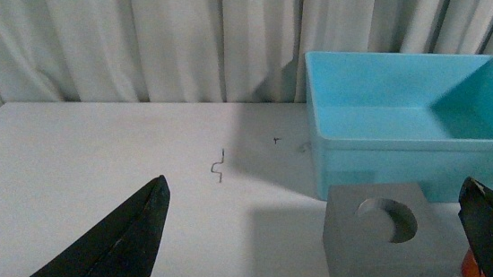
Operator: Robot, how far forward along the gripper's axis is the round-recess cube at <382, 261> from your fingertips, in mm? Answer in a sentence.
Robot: The round-recess cube at <382, 261> lies ahead of the gripper tips, along the gripper axis, by 92mm.
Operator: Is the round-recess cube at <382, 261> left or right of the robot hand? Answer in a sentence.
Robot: Measured against the claw, the round-recess cube at <382, 261> lies right.
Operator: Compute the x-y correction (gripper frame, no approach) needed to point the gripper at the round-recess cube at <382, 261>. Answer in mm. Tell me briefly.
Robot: Go 71mm to the right and 161mm down.
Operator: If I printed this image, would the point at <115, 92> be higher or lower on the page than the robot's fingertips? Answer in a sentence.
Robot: In the image, the point at <115, 92> appears higher than the robot's fingertips.
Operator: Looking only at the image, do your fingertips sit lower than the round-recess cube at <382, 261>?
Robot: No.
